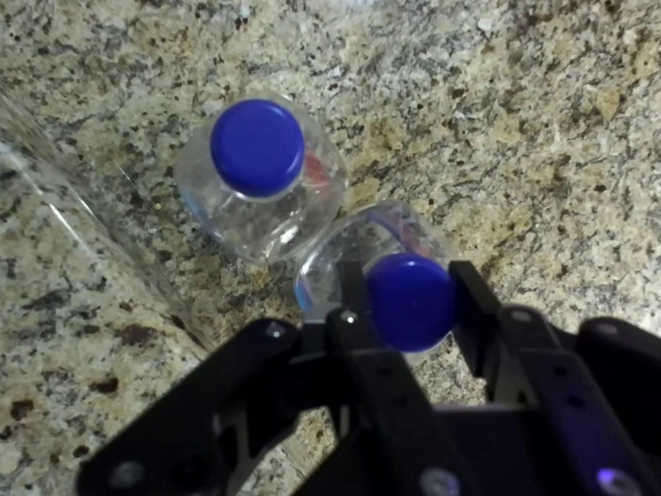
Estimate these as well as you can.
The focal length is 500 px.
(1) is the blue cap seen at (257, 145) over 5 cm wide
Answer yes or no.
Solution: No
